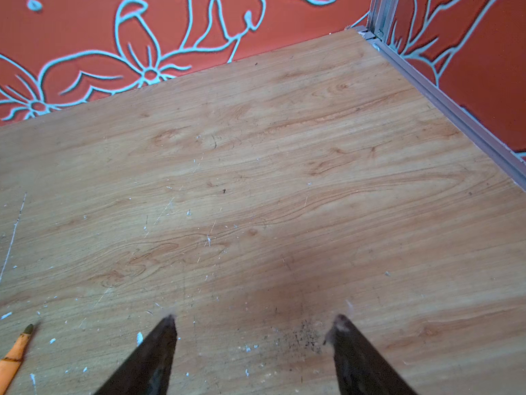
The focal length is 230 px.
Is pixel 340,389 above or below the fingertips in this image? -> In the image, pixel 340,389 is below the fingertips.
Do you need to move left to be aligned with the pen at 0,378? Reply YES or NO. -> YES
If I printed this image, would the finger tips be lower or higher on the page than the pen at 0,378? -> In the image, the finger tips appear higher than the pen at 0,378.
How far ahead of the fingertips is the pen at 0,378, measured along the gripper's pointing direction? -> The pen at 0,378 is 1.9 inches ahead.
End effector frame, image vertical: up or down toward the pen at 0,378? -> Down, in its own frame.
